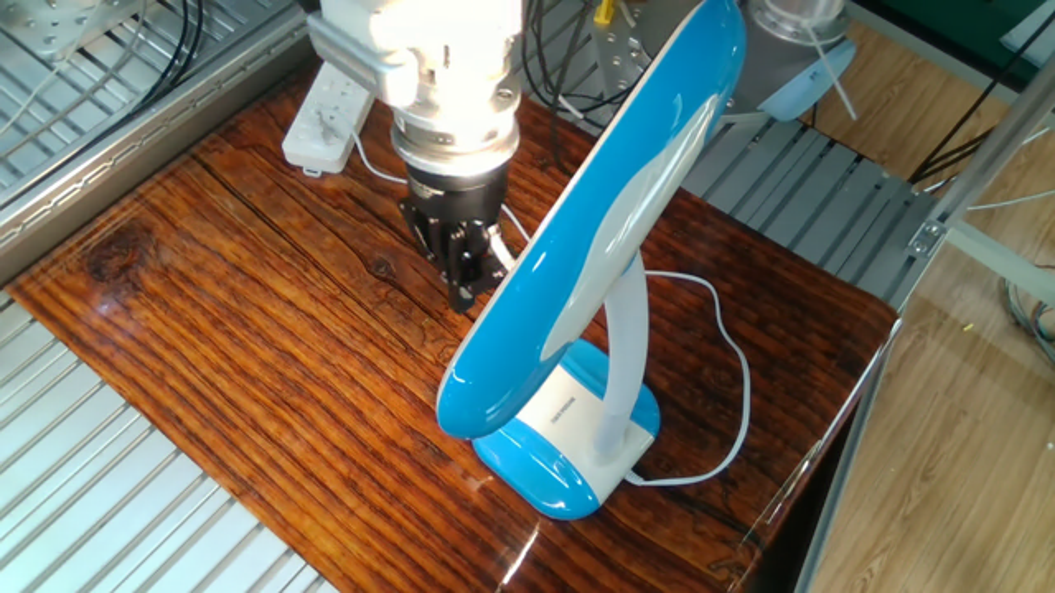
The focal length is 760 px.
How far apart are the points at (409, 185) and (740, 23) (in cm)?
52.9
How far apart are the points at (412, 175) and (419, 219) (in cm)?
8.9
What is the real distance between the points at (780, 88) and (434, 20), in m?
0.559
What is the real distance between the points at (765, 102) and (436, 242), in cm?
50.0
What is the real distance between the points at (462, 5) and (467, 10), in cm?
0.4
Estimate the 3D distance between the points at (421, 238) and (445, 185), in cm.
11.1
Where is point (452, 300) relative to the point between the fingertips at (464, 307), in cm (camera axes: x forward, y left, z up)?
-1.5, 0.8, 0.6
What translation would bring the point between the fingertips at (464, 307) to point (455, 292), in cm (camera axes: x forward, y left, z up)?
-2.7, 0.5, 1.3
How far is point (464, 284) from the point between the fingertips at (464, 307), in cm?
4.8
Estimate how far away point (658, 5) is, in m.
0.933
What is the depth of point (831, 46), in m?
0.840
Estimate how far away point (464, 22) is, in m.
0.438
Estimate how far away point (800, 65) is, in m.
0.851
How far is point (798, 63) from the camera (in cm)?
85.0
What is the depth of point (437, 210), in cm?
53.6
